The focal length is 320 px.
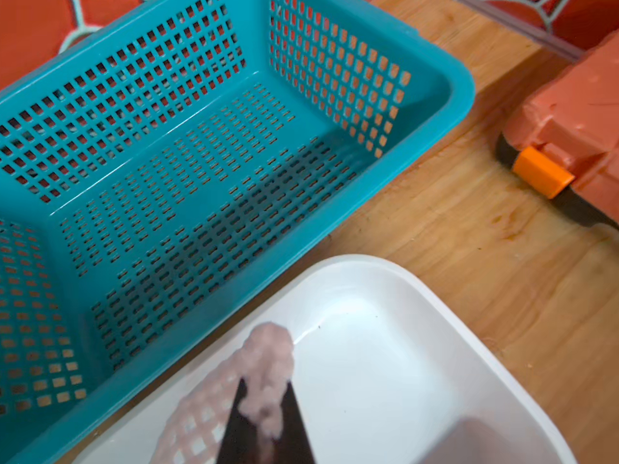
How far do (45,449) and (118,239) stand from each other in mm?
183

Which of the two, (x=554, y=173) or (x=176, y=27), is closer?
(x=554, y=173)

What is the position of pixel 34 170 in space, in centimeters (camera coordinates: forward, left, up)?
(27.2, 25.9, 5.4)

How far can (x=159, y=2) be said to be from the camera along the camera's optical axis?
260 mm

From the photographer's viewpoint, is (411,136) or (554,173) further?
(554,173)

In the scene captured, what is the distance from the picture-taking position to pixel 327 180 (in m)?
0.30

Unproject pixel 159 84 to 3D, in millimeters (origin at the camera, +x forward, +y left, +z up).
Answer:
(298, 149, 138)

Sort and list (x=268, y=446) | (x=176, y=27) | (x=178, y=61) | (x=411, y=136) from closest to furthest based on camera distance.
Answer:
(x=268, y=446)
(x=411, y=136)
(x=176, y=27)
(x=178, y=61)

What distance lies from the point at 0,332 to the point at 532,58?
19.98 inches

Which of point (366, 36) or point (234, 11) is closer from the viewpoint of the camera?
point (366, 36)

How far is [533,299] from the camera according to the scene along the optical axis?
25.6 centimetres

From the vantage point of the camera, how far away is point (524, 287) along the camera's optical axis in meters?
0.26

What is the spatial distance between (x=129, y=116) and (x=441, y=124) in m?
0.28

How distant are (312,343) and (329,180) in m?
0.13

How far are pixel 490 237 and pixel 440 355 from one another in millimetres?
106

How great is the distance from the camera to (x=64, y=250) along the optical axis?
0.28 meters

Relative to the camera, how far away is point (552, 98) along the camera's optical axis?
25.3 centimetres

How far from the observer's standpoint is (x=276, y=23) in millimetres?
302

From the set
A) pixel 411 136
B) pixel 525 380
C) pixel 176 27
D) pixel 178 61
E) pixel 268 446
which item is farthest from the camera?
pixel 178 61

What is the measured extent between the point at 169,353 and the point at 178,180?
0.20 meters

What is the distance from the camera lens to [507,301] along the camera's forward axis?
25.6cm

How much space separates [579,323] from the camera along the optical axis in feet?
0.82

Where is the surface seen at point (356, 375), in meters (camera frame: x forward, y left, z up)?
(0.236, -0.030, -0.091)
